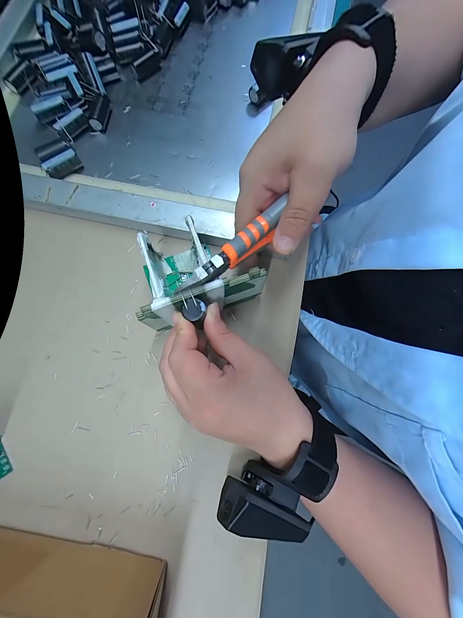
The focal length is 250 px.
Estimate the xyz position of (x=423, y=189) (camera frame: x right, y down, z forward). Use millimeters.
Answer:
(120, -74, 154)

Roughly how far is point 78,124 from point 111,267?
176mm

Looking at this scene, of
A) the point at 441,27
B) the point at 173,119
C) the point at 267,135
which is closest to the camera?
the point at 267,135

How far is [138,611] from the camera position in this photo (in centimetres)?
15.4

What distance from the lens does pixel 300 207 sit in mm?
157

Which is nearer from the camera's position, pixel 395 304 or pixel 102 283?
pixel 395 304

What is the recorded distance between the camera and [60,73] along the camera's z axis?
299mm

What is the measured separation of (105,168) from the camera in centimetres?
28.4

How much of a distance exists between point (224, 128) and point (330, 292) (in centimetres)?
23.3

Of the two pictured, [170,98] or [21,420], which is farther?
[170,98]

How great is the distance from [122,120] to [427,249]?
35.2 centimetres

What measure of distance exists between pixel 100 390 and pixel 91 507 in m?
0.094

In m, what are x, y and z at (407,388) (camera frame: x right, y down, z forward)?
(0.098, 0.045, 0.137)

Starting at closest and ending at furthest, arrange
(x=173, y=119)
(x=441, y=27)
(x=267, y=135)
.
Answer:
1. (x=267, y=135)
2. (x=441, y=27)
3. (x=173, y=119)

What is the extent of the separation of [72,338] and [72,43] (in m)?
0.364

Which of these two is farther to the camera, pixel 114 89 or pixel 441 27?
pixel 114 89

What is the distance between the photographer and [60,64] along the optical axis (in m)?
0.303

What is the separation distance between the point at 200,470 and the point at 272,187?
23.4cm

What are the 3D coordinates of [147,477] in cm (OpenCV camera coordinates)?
(-7.3, 14.6, 21.4)

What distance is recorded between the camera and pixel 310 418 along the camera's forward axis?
0.184 meters

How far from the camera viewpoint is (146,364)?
0.234 metres

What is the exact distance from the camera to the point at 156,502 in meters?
0.210

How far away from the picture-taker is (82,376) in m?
0.234
